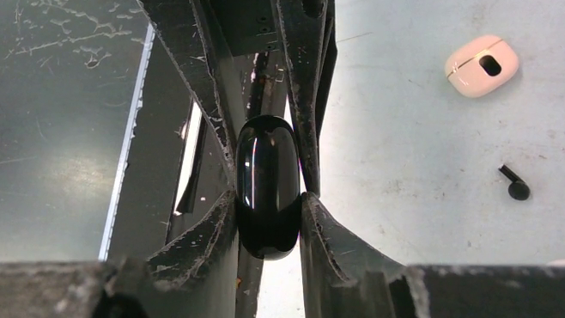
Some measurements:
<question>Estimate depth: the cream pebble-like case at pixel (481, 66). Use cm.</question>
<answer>It's roughly 30.1 cm from the lens.</answer>
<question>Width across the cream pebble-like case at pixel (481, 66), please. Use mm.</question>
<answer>roughly 52 mm</answer>
